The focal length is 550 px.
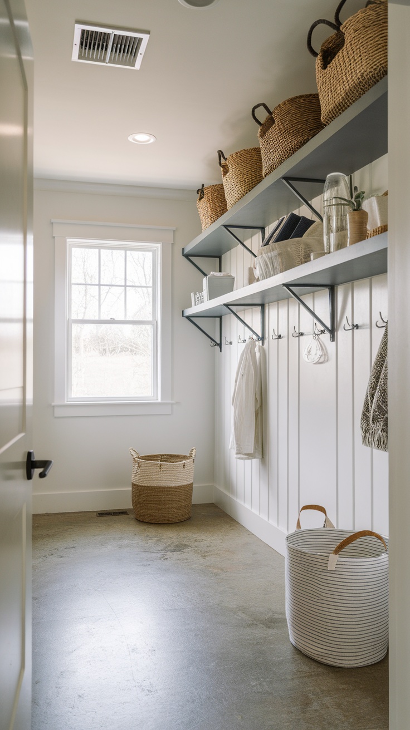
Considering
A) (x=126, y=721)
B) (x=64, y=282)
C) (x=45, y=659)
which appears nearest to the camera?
(x=126, y=721)

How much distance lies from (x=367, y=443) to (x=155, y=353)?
275cm

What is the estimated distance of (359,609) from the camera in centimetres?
195

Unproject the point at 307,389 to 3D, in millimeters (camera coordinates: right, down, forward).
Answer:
(532, 126, 2867)

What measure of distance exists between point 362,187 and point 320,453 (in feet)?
4.15

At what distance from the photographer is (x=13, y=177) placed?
3.64 feet

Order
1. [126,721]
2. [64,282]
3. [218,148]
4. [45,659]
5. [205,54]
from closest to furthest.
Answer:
[126,721]
[45,659]
[205,54]
[218,148]
[64,282]

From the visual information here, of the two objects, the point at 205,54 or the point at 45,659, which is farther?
the point at 205,54

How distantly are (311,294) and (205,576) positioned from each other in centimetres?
157

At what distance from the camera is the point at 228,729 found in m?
1.66

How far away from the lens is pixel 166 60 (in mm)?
2467

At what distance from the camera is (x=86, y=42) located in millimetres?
2350

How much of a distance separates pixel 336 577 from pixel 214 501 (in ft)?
8.55

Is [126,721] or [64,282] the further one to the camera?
[64,282]

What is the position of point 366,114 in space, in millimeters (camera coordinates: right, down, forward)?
(557, -861, 1894)

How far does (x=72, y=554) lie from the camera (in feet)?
10.6

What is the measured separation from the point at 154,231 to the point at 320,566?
10.3ft

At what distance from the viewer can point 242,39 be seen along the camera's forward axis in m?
2.31

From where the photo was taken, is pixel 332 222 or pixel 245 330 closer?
pixel 332 222

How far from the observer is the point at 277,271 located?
2697mm

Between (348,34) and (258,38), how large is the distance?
0.60 m

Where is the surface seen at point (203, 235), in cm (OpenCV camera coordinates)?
(-1, -89, 378)

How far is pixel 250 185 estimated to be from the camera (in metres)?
3.02
